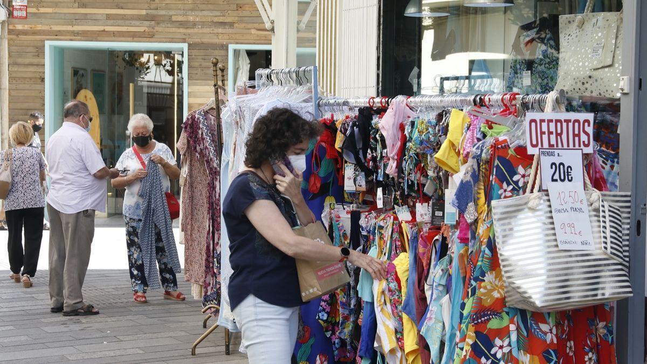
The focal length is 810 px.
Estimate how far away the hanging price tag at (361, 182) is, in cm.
478.5
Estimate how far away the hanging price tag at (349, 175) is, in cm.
480.5
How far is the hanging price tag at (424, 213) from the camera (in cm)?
436.3
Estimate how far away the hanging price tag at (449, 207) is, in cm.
396.3
